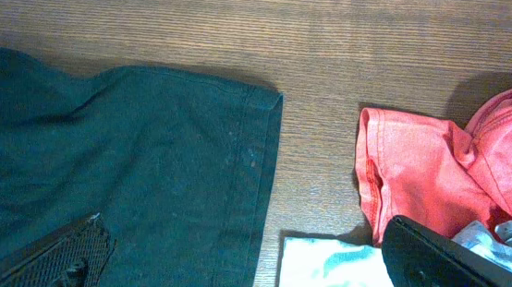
### Could you estimate how far the red shirt at [423, 176] is from the fingertips of the gripper? Report lengths in centimetres.
22.8

